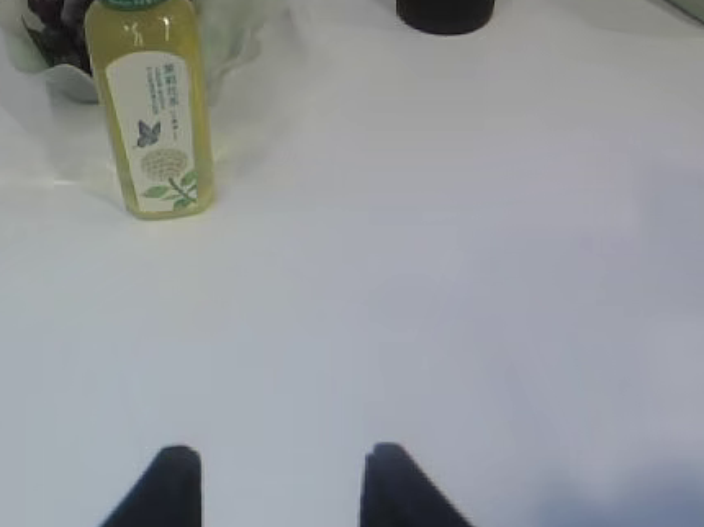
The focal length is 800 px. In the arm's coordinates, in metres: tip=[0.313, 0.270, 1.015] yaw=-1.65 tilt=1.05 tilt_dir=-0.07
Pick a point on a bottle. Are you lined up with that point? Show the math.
Bottle: pixel (141, 25)
Spot straight below the gripper: below the picture
Offset right in the picture ≈ -0.070 m
Offset up in the picture ≈ 0.322 m
Picture right, in the arm's axes = (cos(yaw), sin(yaw)) = (cos(-1.65), sin(-1.65)) = (-0.079, -0.997)
Picture up, in the arm's axes = (-sin(yaw), cos(yaw)) = (0.997, -0.079)
Move = offset right × picture right + offset up × picture up = -0.070 × (-0.079, -0.997) + 0.322 × (0.997, -0.079) = (0.327, 0.044) m
Target = tip + move = (0.313, 0.270) + (0.327, 0.044) = (0.640, 0.314) m
Length of the move = √(0.327² + 0.044²) = 0.330 m
Lined up (within 0.02 m)? 0.330 ≥ 0.02, so no
